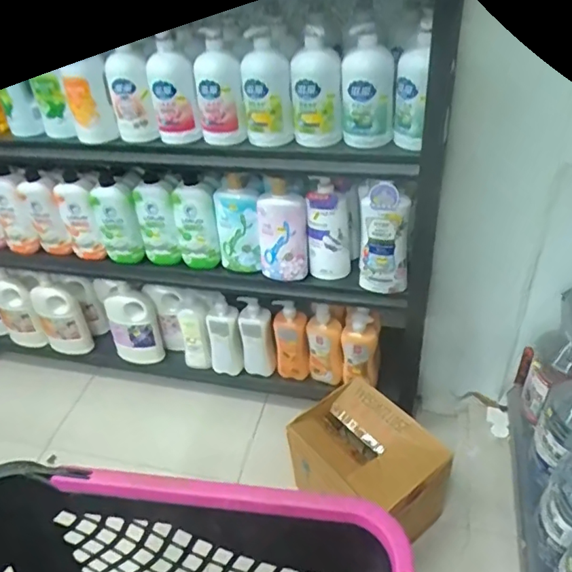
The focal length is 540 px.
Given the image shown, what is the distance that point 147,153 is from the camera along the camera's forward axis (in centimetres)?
115.4

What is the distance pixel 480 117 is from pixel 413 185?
0.216 meters

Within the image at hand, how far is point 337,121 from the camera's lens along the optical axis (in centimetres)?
102.7

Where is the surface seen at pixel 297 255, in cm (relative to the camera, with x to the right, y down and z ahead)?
(2.6, -7.1, 124.2)

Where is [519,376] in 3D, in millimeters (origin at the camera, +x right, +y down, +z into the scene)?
(608, 236, 1403)

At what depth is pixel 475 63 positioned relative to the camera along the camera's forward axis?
102.7cm

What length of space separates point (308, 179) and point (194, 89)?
0.297 m

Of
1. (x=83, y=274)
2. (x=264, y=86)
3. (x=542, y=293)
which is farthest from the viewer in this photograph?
(x=83, y=274)

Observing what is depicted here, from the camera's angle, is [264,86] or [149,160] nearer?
[264,86]

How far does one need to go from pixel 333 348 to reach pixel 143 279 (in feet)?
1.790

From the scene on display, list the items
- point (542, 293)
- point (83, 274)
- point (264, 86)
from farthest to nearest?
point (83, 274) > point (542, 293) > point (264, 86)

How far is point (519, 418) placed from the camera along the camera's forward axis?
137.0 cm

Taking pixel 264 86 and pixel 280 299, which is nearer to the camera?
pixel 264 86

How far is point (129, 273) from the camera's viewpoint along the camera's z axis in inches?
56.46

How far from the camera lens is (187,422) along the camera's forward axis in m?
1.716

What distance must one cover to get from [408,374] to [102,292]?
896 mm

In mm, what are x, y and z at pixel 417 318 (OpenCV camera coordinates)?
(310, 78, 1269)

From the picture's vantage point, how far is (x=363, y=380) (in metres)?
1.355

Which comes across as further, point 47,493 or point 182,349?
point 182,349

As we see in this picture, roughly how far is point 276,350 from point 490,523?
69.9cm

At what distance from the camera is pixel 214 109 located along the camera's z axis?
1.046m

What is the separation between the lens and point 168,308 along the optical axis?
1.545m

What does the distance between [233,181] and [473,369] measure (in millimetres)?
872
